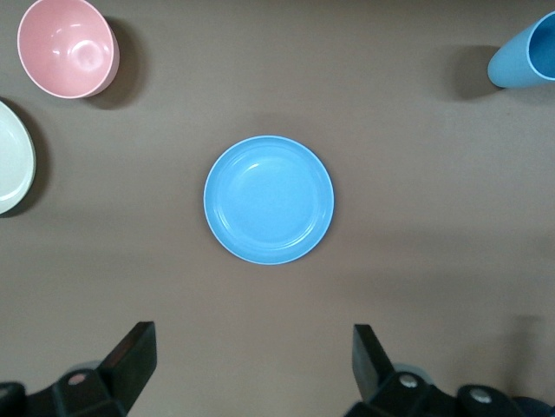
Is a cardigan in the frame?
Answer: No.
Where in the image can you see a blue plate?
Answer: (270, 198)
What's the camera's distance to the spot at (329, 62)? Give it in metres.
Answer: 0.500
